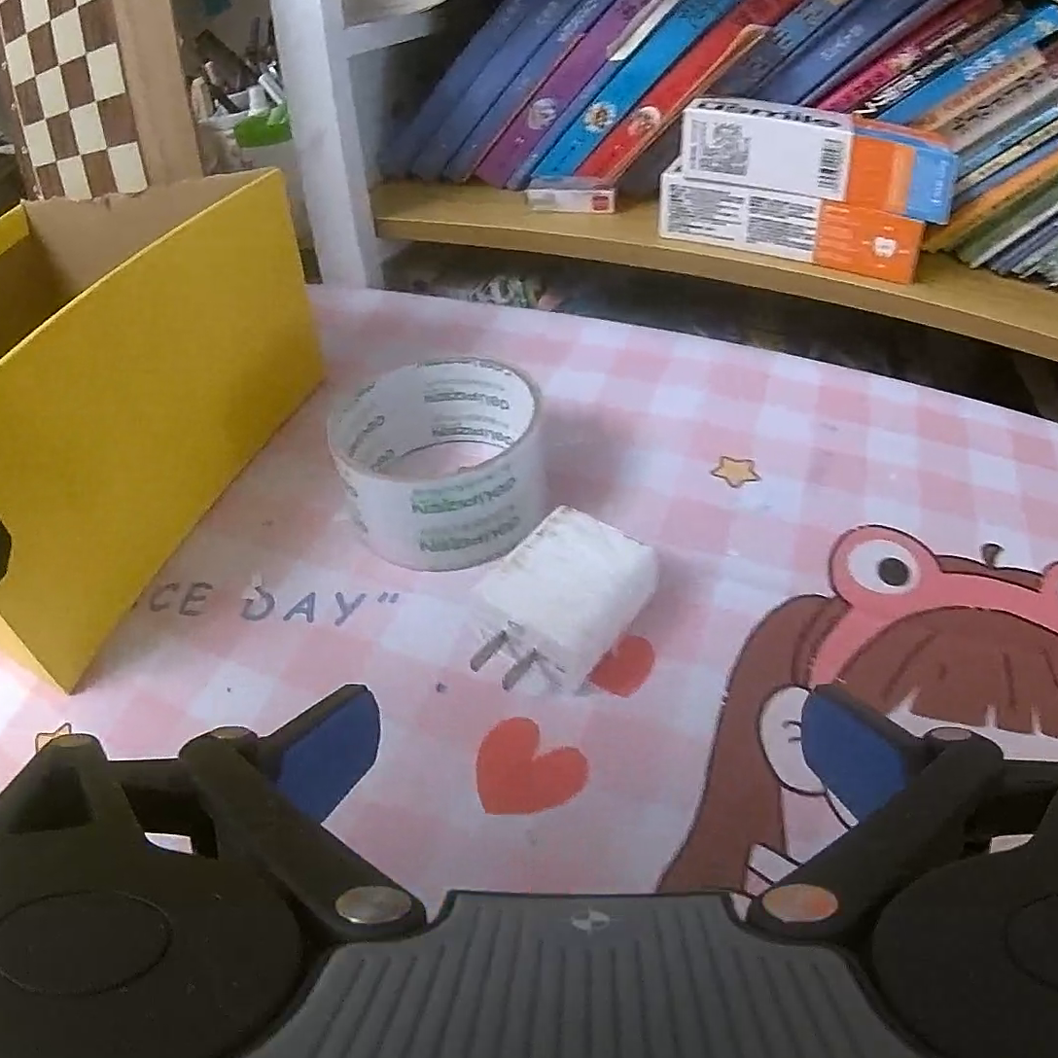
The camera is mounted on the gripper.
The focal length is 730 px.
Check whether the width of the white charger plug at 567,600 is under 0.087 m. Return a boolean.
True
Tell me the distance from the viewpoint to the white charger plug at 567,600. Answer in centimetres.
Approx. 22.3 cm.
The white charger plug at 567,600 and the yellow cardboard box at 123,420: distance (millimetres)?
Approx. 179 mm.
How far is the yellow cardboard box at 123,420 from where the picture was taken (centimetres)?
Approx. 23.1 cm.
